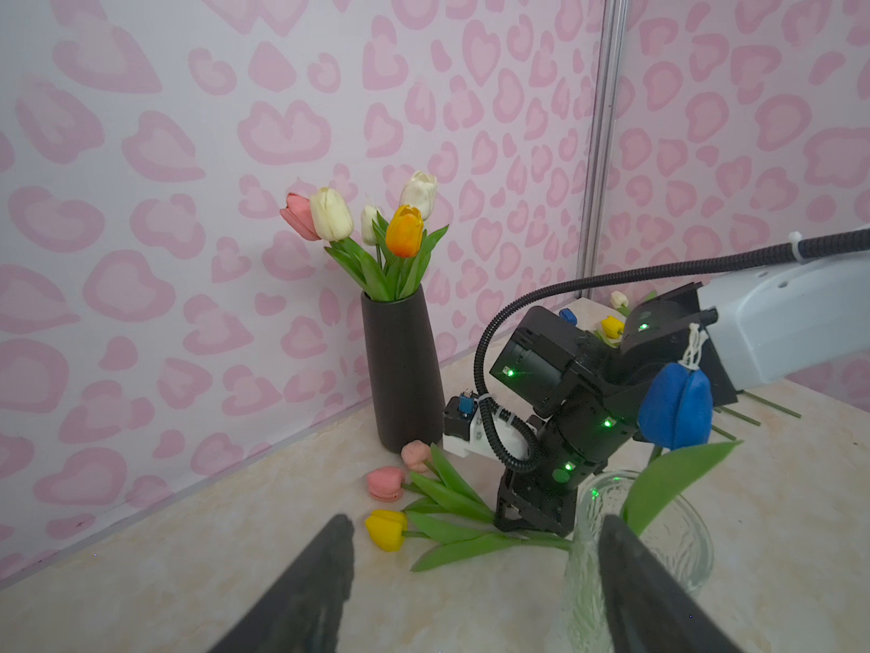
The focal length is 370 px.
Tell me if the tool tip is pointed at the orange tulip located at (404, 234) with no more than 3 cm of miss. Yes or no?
no
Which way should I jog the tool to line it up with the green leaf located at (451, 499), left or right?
Left for the green leaf located at (451, 499).
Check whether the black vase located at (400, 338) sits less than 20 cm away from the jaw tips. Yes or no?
no
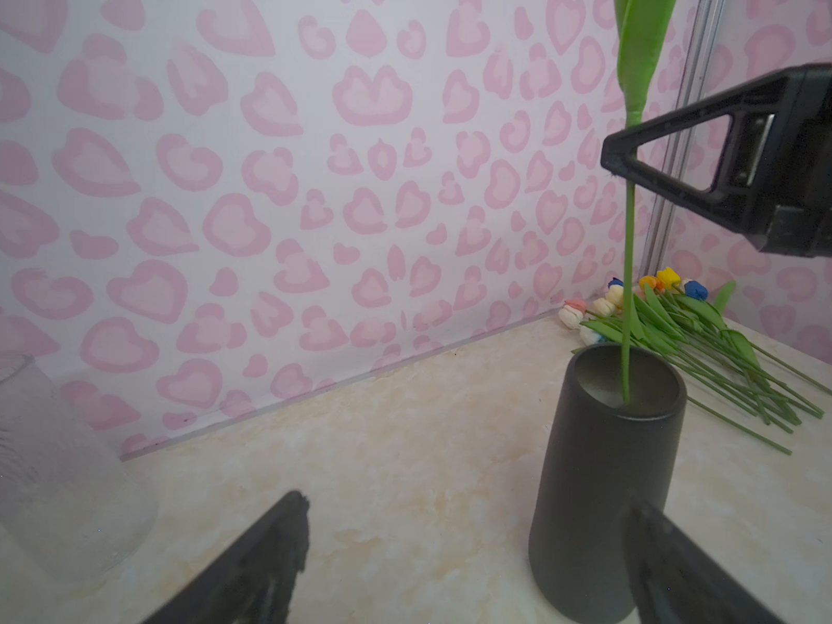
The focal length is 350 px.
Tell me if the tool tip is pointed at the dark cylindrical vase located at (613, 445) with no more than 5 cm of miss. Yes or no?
no
